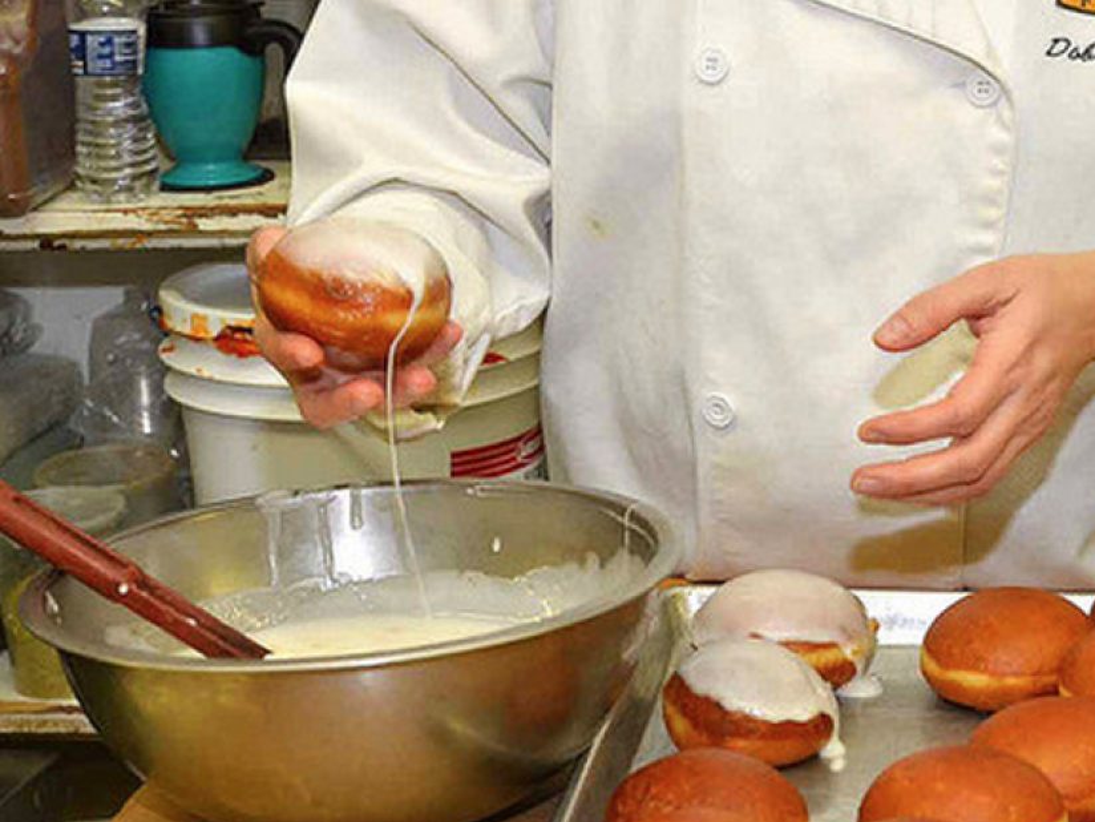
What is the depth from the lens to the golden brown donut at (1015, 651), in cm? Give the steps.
Opposite edges: (922, 640), (1079, 639)
Actual span across the view ~ 7.5 cm
Span in pixels = sqrt((1079 - 922)**2 + (640 - 639)**2) = 157 px
Focal length ~ 3090 px
Distance = focal length * actual span / span in pixels = 3090 * 7.5 / 157 = 147.6 cm
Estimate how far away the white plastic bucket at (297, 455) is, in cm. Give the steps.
Opposite edges: (184, 438), (542, 438)
Actual span across the view ~ 25.1 cm
Span in pixels = 542 - 184 = 358 px
Distance = focal length * actual span / span in pixels = 3090 * 25.1 / 358 = 216.6 cm
